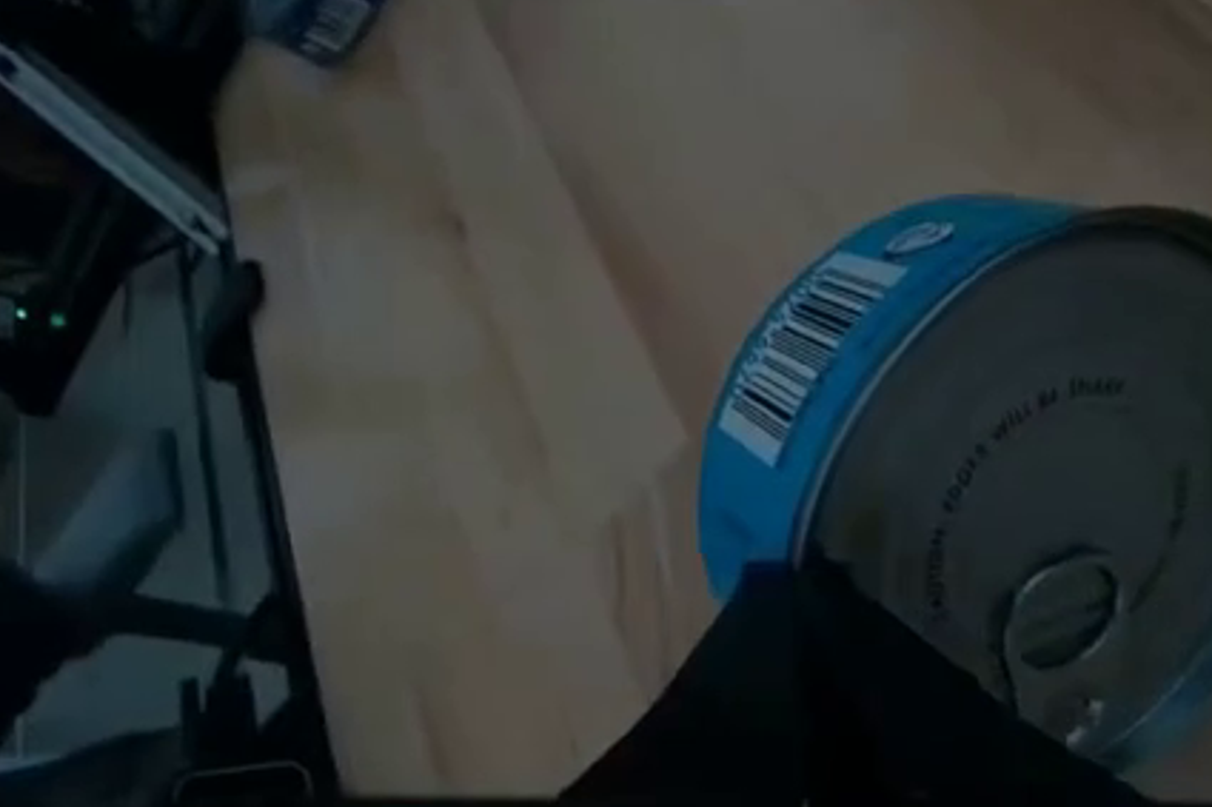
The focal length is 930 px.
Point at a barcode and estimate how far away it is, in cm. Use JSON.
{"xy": [845, 286], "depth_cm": 11.5}
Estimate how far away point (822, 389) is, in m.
0.108
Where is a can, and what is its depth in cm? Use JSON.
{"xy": [1016, 429], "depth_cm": 11.8}
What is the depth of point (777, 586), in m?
0.094
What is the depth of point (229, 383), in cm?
45.6
